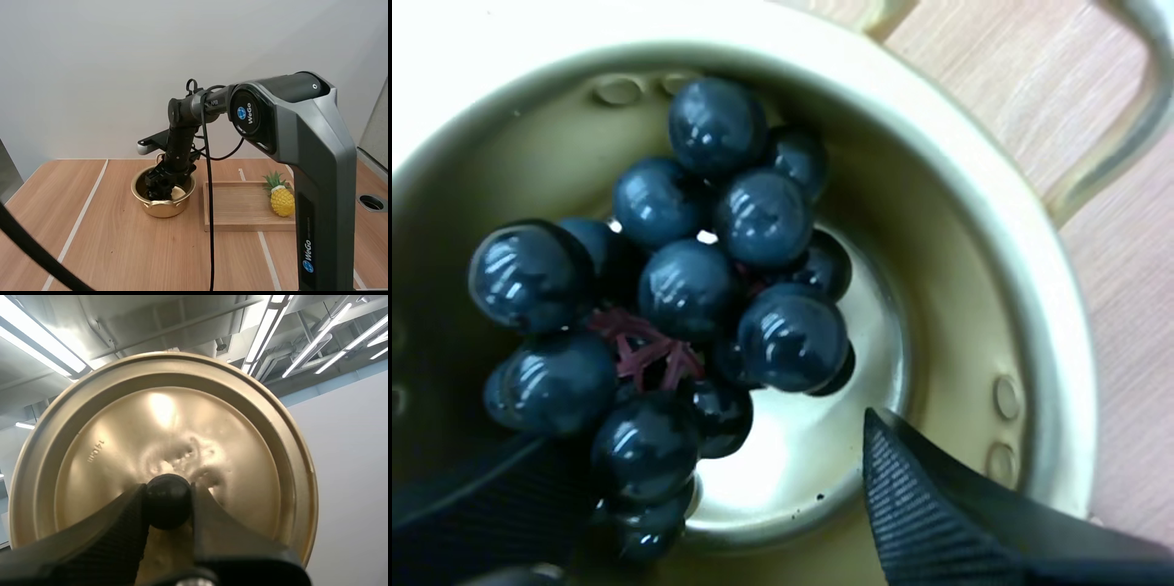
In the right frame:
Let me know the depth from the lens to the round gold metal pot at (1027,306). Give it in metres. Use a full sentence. Measured from the camera, the round gold metal pot at (1027,306) is 0.088 m away.
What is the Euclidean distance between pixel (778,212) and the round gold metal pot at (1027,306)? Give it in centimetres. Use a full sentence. As the crow flies, pixel (778,212) to the round gold metal pot at (1027,306) is 5.0 cm.
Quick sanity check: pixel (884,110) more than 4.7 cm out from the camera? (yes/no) yes
